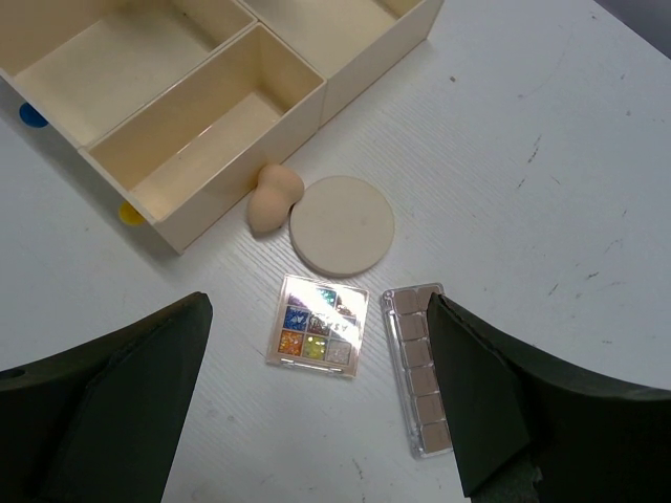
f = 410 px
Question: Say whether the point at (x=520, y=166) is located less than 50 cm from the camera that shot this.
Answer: yes

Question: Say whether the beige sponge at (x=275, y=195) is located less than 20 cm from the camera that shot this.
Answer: no

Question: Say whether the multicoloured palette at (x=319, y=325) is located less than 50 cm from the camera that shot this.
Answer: yes

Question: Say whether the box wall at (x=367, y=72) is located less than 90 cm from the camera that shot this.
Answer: yes

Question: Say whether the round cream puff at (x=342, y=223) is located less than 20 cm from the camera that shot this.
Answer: no

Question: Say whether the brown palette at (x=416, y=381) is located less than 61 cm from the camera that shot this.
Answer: yes

